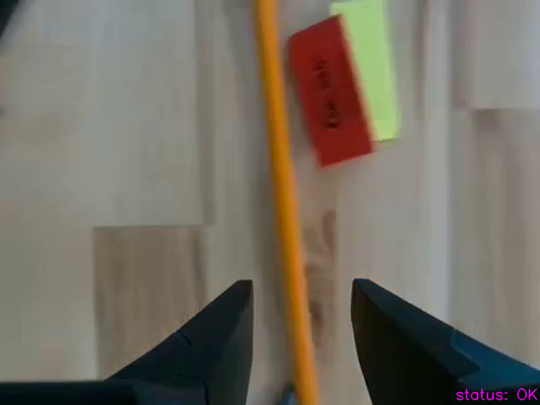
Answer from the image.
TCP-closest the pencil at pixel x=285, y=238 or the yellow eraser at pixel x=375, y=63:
The pencil
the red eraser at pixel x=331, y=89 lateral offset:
11 millimetres to the right
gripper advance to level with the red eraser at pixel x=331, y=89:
52 millimetres
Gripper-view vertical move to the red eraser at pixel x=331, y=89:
Up
